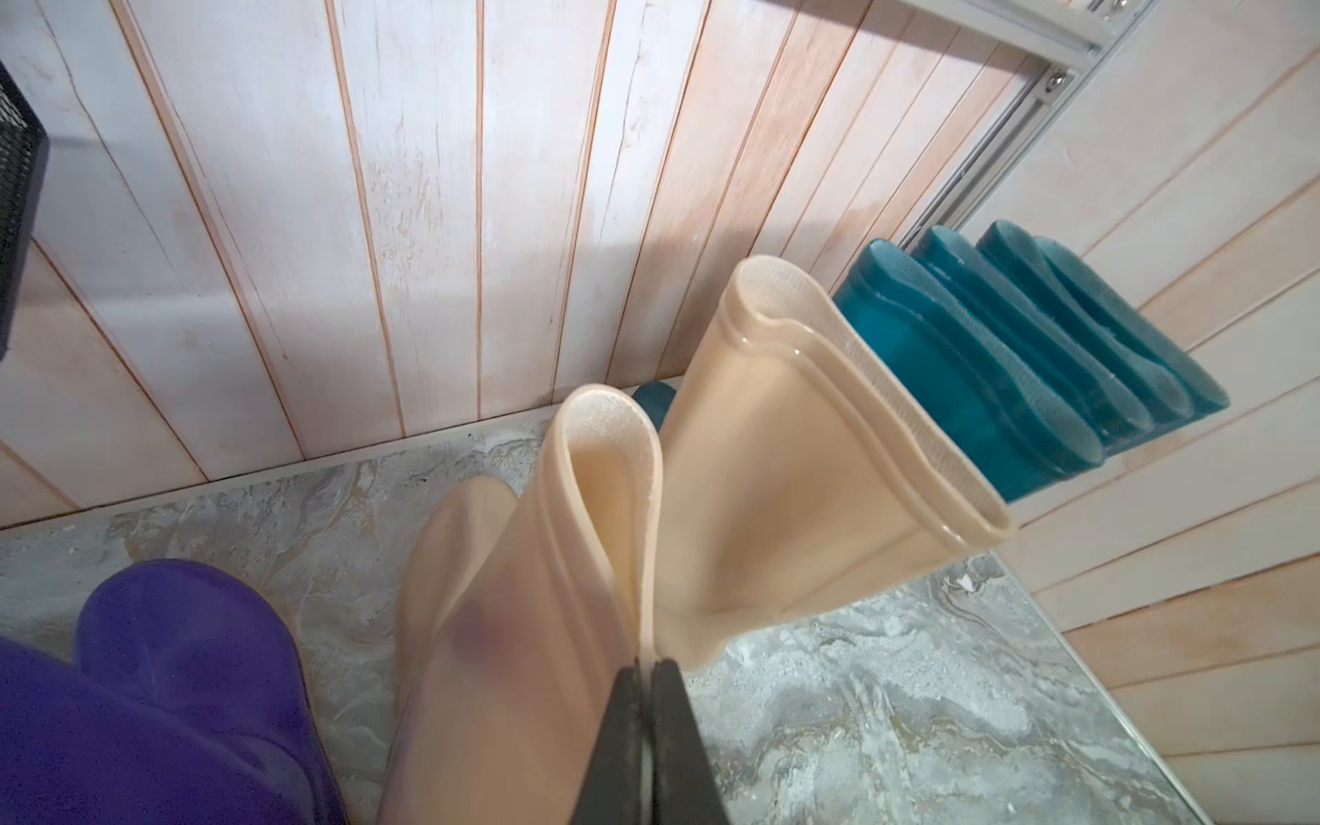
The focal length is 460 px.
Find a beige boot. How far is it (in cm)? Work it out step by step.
Location: (827, 496)
Endpoints: (719, 305), (842, 605)
Apparent span = √((842 - 719)² + (605 - 305)²) = 324 px
Physical span ≈ 14.4 cm
Depth = focal length · physical span / apparent span = 460 · 14.4 / 324 = 20.4 cm
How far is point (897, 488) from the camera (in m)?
0.184
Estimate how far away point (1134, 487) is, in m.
0.494
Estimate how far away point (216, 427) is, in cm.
31.5
